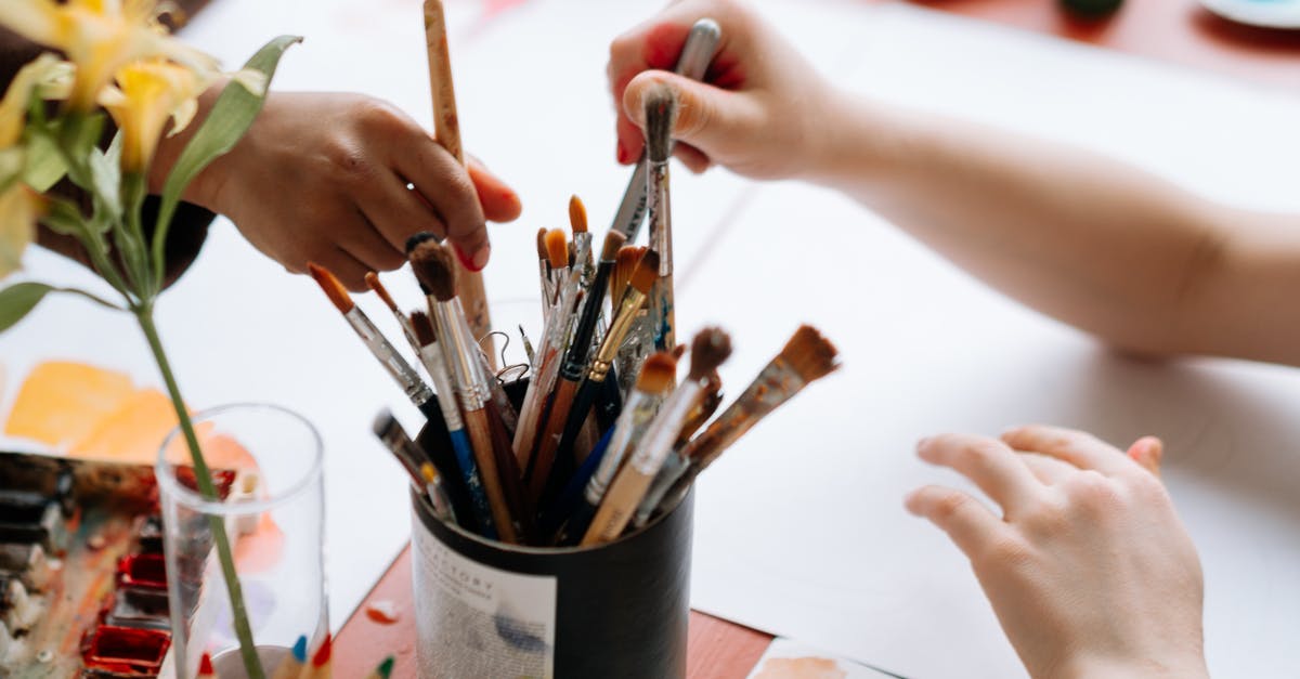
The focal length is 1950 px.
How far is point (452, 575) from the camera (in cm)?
60.2
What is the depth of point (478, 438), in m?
0.598
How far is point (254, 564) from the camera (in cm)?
62.2
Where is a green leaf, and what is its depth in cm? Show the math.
Location: (215, 140)
Endpoints: (155, 283), (282, 36)
Apparent size = √((282 - 155)² + (283 - 36)²) = 278 px
Actual size ≈ 8.0 cm
Distance from the camera = focal length × actual size / apparent size = 1950 × 8.0 / 278 = 56.1 cm
